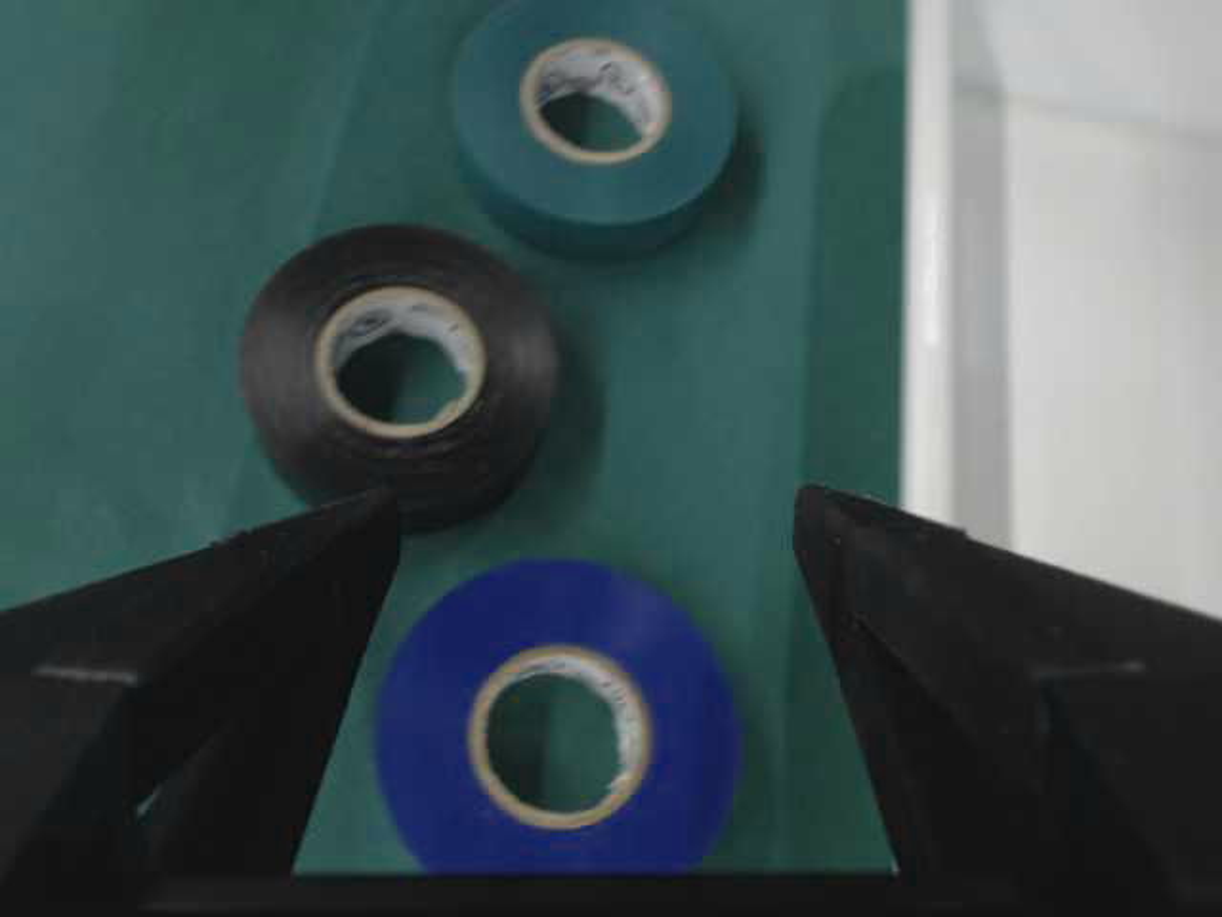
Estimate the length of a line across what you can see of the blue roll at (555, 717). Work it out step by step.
Real span ~ 7.2 cm
Edge pixels: (379, 717), (736, 717)
Span in the image = 736 - 379 = 357 px
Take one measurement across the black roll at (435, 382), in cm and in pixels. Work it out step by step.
Real span ~ 6.8 cm
Edge pixels: (247, 328), (546, 414)
Span in the image = sqrt((546 - 247)**2 + (414 - 328)**2) = 311 px
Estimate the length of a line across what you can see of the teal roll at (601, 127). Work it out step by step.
Real span ~ 6.9 cm
Edge pixels: (457, 127), (736, 127)
Span in the image = 736 - 457 = 279 px
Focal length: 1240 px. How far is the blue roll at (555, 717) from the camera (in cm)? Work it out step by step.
Depth = focal length * real span / span in the image = 1240 * 7.2 / 357 = 25.0 cm
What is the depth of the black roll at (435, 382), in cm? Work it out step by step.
Depth = focal length * real span / span in the image = 1240 * 6.8 / 311 = 27.1 cm
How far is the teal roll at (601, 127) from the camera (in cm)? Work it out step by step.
Depth = focal length * real span / span in the image = 1240 * 6.9 / 279 = 30.7 cm
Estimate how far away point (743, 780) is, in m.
0.271
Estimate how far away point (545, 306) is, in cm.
30.4
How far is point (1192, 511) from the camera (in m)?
0.308
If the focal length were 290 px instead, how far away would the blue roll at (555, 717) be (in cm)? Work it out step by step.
Depth = focal length * real span / span in the image = 290 * 7.2 / 357 = 5.8 cm
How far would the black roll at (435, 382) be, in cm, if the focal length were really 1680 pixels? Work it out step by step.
Depth = focal length * real span / span in the image = 1680 * 6.8 / 311 = 36.7 cm
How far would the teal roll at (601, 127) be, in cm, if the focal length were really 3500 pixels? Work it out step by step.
Depth = focal length * real span / span in the image = 3500 * 6.9 / 279 = 86.6 cm
